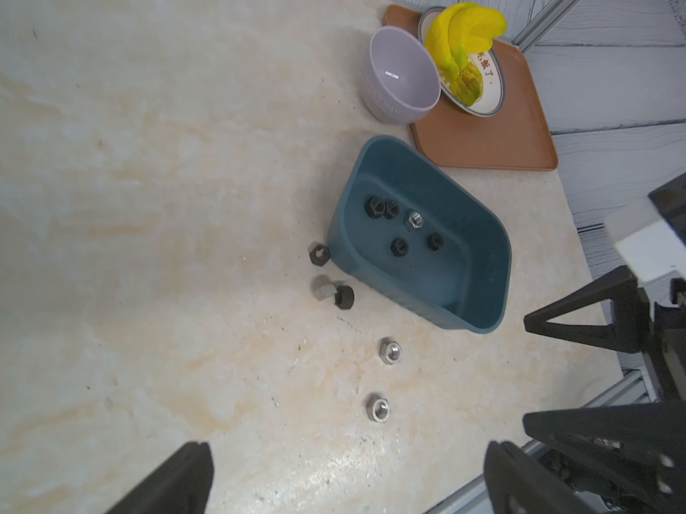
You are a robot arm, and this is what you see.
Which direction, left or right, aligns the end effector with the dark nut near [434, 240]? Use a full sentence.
To reach the dark nut near [434, 240], the hand has to go right.
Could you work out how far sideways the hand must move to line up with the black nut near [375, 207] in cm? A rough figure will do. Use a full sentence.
The off-center distance of the black nut near [375, 207] from the gripper centerline is 5 centimeters to the right.
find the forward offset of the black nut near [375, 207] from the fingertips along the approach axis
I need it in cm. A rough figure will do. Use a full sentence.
Along where the gripper points, the separation between its tips and the black nut near [375, 207] is 33 centimeters.
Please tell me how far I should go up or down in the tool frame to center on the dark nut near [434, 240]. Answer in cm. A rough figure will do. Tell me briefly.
Move 6 centimeters down.
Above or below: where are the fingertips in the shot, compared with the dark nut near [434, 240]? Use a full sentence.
The fingertips appear below the dark nut near [434, 240] in the shot.
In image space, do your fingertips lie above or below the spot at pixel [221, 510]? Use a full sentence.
The fingertips appear above the spot at pixel [221, 510] in the photo.
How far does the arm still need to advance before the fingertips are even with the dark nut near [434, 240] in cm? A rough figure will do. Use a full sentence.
Along the tool axis, the dark nut near [434, 240] sits beyond the tool tip by 34 centimeters.
